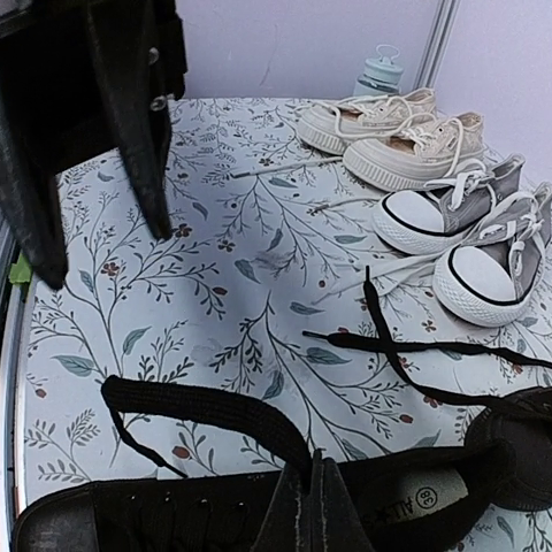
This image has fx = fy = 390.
Query: If the shoe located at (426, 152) slid a bit rightward in the camera's view, would the room between it and the gripper become smaller or larger?
Result: larger
Query: Would a small leftward step of the gripper, as seen by the wrist camera, shrink its side-to-side gap to the shoe?
Result: no
